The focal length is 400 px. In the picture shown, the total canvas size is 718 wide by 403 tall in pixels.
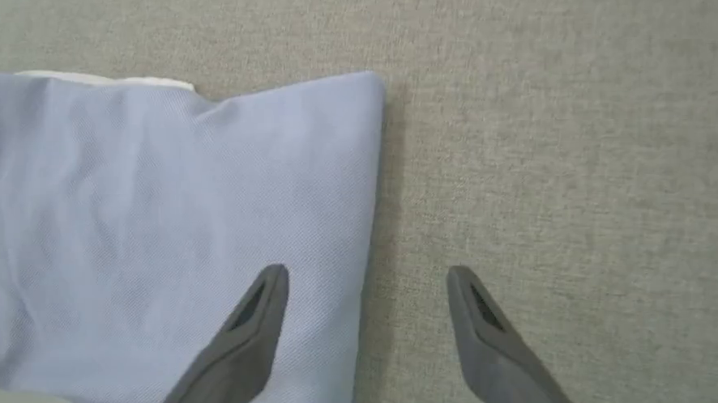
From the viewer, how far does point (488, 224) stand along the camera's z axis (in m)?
0.15

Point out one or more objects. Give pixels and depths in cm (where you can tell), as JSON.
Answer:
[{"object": "thin white strip", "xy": [104, 80]}, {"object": "garment", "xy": [151, 235], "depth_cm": 18.1}]

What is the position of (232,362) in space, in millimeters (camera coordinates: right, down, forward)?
(-24, 31, 75)

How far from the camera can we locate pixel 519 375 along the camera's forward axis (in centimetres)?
7.1

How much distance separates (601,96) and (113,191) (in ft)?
0.70

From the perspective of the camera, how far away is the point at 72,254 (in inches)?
7.60

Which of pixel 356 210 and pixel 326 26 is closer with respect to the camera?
pixel 356 210

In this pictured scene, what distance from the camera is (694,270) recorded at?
12.4 centimetres

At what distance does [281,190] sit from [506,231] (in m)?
0.09

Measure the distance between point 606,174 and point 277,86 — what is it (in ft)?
0.49

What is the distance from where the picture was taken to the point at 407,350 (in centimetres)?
15.3

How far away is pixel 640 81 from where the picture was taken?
0.14 m

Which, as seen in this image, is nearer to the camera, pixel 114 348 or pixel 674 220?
pixel 674 220

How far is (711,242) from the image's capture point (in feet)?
0.41

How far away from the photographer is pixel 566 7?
16.0 cm

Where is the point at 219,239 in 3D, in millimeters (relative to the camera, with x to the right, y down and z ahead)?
(-59, 16, 168)

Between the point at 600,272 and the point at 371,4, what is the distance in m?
0.15

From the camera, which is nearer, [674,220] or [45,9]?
[674,220]
